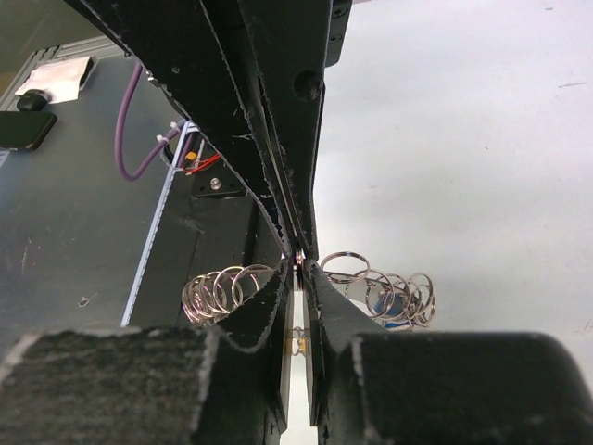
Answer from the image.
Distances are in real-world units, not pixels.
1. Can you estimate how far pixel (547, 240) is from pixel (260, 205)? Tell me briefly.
The 3D distance between pixel (260, 205) and pixel (547, 240) comes to 0.30 m.
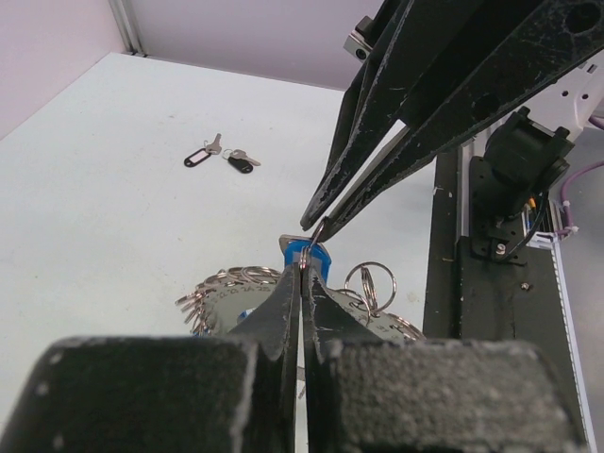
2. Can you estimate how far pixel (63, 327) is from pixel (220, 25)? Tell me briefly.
The 3D distance between pixel (220, 25) and pixel (63, 327) comes to 0.65 m.
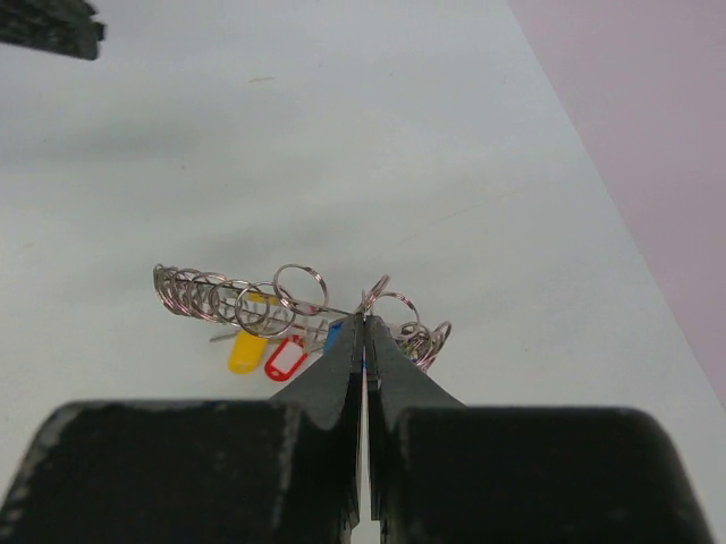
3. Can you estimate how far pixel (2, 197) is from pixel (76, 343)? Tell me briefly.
The 3D distance between pixel (76, 343) and pixel (2, 197) comes to 0.12 m.
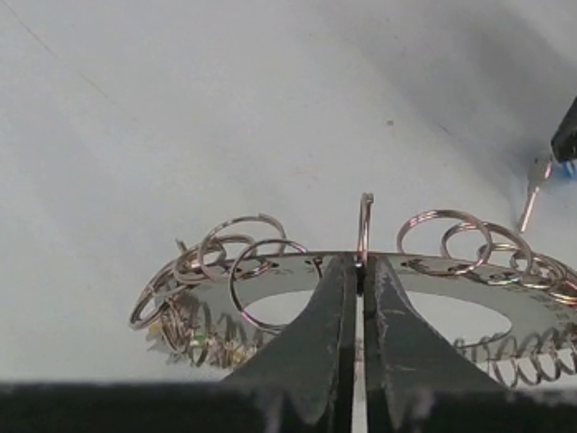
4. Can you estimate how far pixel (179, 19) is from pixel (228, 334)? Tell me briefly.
The 3D distance between pixel (228, 334) and pixel (179, 19) comes to 0.32 m.
